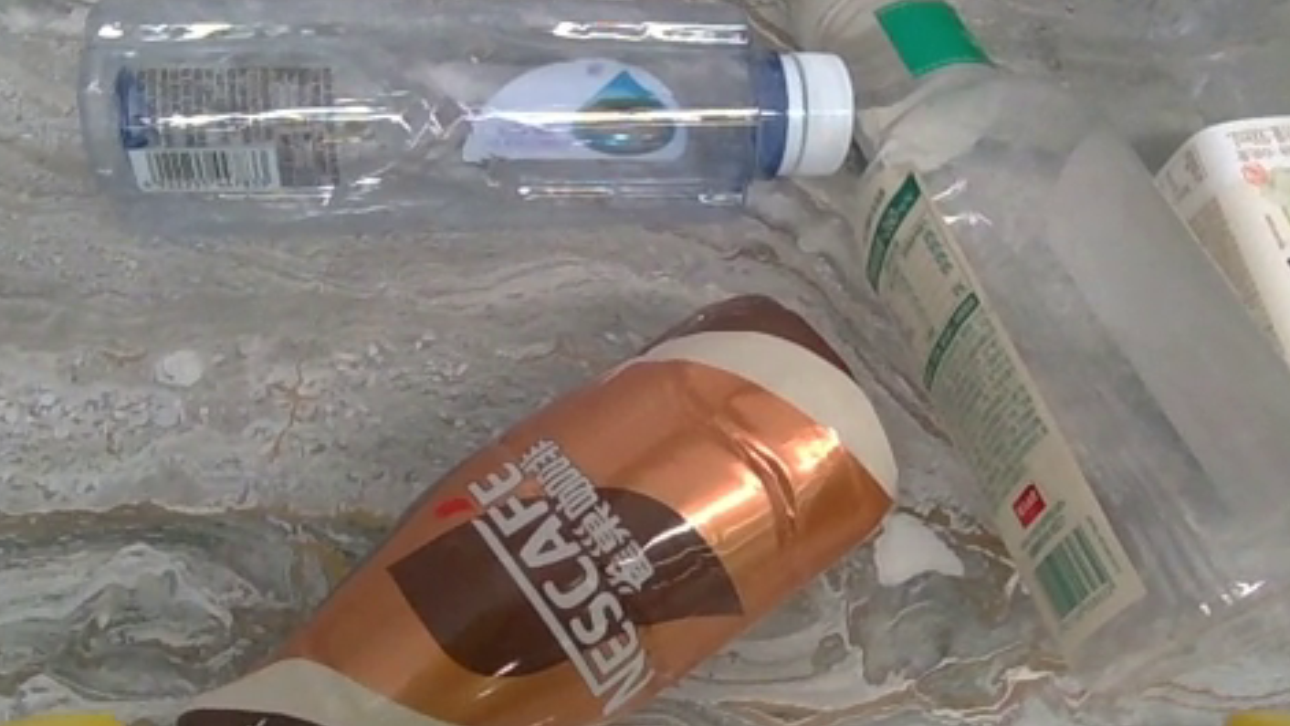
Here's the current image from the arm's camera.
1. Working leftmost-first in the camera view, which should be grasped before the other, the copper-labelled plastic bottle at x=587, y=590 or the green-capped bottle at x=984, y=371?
the copper-labelled plastic bottle
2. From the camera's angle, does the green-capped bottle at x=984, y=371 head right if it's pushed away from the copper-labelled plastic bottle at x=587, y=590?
yes
